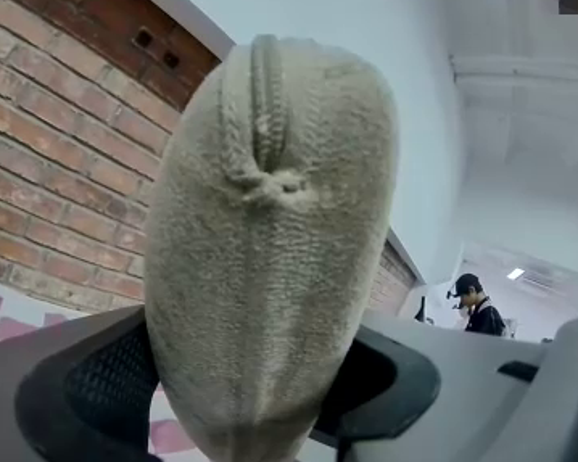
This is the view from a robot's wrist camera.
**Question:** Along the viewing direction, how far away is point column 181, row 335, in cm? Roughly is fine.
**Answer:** 8 cm from the camera.

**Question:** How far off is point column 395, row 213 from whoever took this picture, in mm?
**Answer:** Roughly 1171 mm from the viewpoint.

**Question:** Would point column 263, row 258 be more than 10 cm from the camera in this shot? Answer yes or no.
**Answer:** No

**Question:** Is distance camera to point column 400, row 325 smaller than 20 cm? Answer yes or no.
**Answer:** Yes

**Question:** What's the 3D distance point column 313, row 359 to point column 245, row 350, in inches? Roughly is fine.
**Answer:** About 1 in.

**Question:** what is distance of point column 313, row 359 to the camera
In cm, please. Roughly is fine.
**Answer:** Maybe 8 cm.

